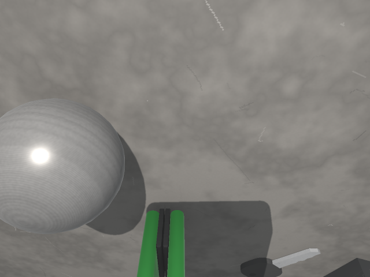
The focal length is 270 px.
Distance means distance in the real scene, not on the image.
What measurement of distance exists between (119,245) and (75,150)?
0.107 meters

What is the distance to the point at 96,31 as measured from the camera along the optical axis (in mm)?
74

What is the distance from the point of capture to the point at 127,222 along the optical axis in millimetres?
138

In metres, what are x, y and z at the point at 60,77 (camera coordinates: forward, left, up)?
(0.085, 0.039, 0.019)

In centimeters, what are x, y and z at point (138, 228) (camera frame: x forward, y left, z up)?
(14.1, 2.4, -4.7)

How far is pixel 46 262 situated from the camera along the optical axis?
0.179 metres

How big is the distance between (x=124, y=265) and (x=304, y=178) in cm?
12.8

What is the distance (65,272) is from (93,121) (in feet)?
0.525

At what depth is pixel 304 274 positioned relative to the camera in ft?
0.531

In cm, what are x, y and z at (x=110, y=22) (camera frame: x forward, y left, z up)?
(7.2, 2.0, 3.1)

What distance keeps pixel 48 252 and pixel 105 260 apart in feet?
0.118

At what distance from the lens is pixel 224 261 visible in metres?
0.159

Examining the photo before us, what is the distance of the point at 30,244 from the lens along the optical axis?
16.3 cm

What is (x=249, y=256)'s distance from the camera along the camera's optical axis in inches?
6.01

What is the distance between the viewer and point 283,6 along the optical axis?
67 mm

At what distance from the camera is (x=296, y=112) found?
87mm
